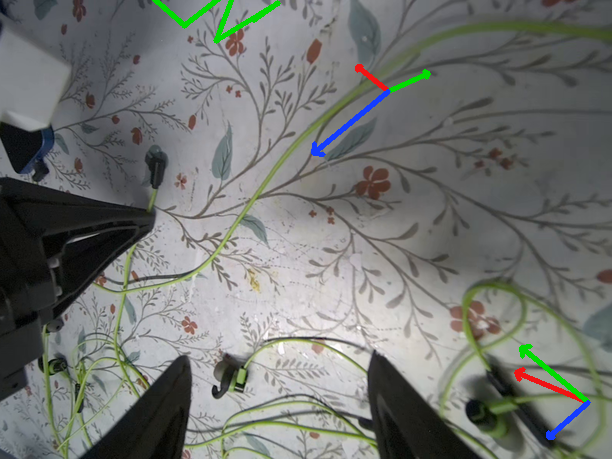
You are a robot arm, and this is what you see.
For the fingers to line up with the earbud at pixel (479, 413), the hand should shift 87 millimetres right.
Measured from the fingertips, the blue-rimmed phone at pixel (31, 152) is 286 millimetres away.
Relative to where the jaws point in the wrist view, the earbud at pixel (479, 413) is 33 millimetres down.
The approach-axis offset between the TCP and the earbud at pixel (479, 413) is 6 millimetres.
